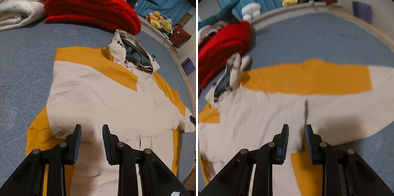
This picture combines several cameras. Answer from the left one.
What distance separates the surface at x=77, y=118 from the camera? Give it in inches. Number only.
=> 7.4
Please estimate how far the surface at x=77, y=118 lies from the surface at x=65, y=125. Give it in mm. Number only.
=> 29
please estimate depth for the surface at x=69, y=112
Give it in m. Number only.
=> 0.187
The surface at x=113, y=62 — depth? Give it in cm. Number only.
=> 26.9
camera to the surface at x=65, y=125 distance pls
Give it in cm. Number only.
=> 17.6
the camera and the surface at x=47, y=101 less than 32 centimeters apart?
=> yes
